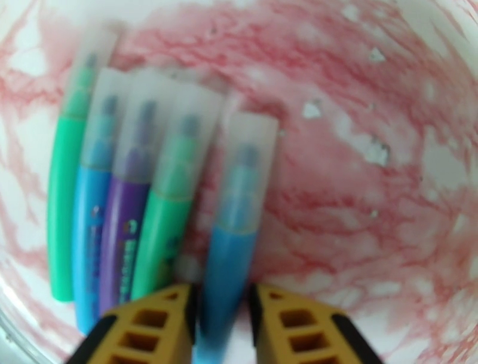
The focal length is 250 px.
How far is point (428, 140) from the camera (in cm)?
7.4
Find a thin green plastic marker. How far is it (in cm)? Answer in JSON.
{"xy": [97, 47], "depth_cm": 8.1}
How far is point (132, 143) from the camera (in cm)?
8.0
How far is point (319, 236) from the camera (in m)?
0.086
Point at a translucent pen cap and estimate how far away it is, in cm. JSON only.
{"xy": [153, 93], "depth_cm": 8.0}
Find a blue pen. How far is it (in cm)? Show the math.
Location: (253, 132)
Edge pixels: (212, 235), (254, 243)
Size in the image = sqrt((254 - 212)^2 + (243 - 235)^2) = 43 px
True size ≈ 1.4 cm
Distance = focal length * true size / size in the image = 250 * 1.4 / 43 = 8.1 cm
